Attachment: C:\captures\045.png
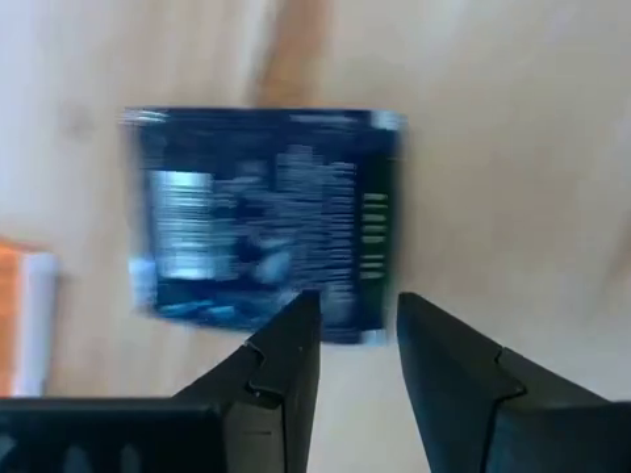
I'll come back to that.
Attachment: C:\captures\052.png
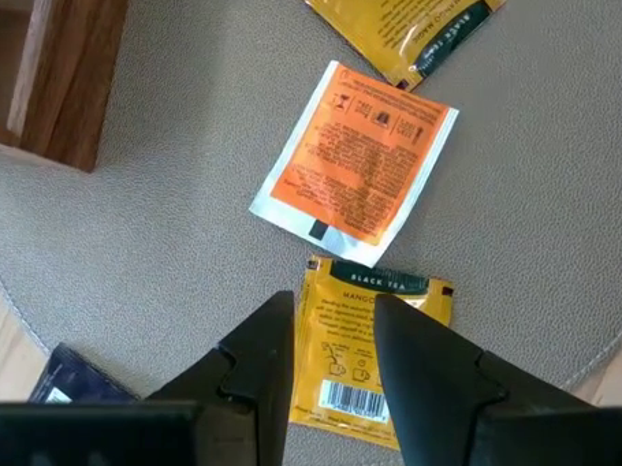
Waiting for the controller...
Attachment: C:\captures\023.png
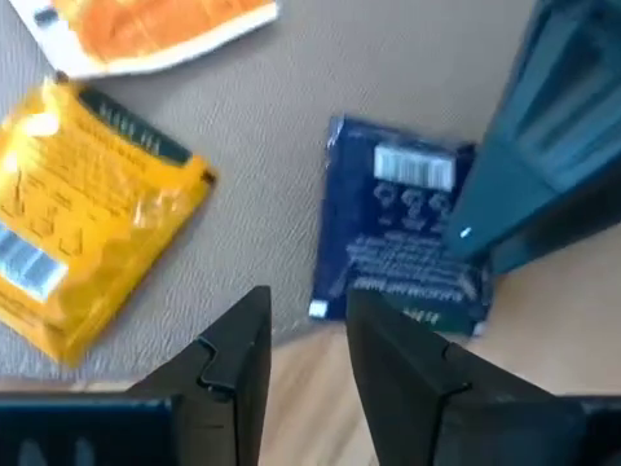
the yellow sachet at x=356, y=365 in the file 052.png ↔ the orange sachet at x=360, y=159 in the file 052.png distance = 9cm
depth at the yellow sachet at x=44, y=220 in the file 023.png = 13cm
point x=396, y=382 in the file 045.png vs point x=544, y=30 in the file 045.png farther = point x=396, y=382 in the file 045.png
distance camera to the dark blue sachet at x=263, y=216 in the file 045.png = 12cm
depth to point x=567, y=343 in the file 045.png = 11cm
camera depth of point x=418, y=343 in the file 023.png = 8cm
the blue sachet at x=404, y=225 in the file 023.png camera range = 15cm
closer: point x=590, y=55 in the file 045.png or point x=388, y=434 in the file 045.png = point x=590, y=55 in the file 045.png
